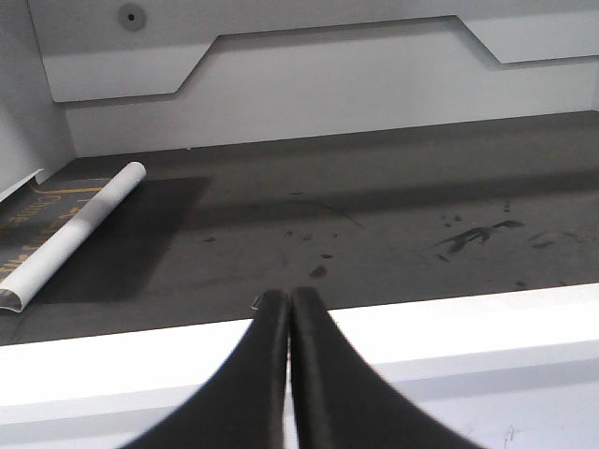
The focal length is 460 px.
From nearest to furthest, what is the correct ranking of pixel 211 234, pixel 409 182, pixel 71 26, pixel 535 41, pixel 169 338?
pixel 169 338, pixel 211 234, pixel 409 182, pixel 71 26, pixel 535 41

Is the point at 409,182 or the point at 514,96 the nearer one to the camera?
the point at 409,182

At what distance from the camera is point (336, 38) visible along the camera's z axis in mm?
990

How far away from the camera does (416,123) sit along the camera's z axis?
107.4 centimetres

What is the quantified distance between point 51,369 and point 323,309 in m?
0.334

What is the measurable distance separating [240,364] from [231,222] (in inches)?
22.03

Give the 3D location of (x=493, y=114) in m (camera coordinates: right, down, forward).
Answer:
(0.481, -0.212, 1.077)

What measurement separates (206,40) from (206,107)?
0.142 metres

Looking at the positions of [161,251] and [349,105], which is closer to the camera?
[161,251]

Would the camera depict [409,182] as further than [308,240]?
Yes

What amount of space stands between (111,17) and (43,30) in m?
0.140

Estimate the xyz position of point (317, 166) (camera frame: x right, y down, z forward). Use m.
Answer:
(0.055, -0.073, 0.849)

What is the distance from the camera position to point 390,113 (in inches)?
41.83

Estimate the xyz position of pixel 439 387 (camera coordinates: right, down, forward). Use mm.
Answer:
(118, 142, 359)

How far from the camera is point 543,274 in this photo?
1.491 feet

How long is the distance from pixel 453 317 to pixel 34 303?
407 millimetres

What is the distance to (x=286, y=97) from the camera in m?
1.035

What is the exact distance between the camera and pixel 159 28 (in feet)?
3.116

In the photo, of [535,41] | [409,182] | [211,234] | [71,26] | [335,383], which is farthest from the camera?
[535,41]

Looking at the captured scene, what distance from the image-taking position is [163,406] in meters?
0.342

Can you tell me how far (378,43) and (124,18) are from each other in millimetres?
534

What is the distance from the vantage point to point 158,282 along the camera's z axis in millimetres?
495

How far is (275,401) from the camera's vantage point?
69 millimetres
